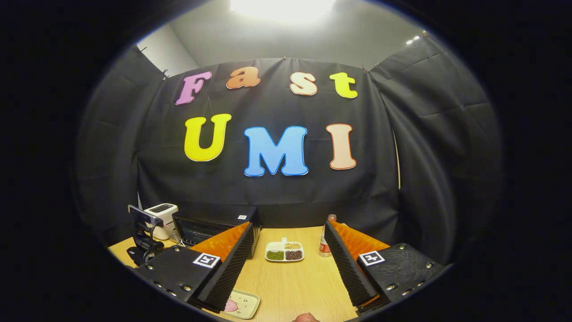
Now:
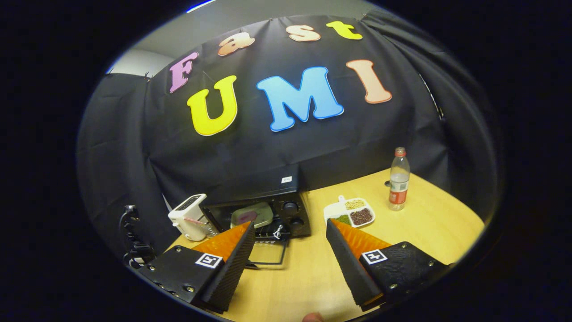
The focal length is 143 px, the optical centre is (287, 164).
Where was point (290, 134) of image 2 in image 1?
[258, 181]
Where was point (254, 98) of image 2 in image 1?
[239, 142]
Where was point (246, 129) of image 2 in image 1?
[225, 165]
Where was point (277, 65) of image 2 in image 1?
[268, 115]
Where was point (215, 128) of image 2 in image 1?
[200, 156]
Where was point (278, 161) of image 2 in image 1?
[243, 199]
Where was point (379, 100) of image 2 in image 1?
[342, 167]
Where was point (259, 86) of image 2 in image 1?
[246, 132]
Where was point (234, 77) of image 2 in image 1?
[229, 116]
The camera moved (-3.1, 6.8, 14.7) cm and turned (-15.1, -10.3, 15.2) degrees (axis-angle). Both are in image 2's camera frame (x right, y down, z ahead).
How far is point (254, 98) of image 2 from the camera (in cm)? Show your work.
Same point in image 1: (239, 142)
Lens distortion: too large to triangulate
Estimated depth: about 56.5 cm
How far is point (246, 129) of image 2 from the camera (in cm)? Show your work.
Same point in image 1: (225, 165)
Lens distortion: too large to triangulate
Estimated depth: about 60.6 cm
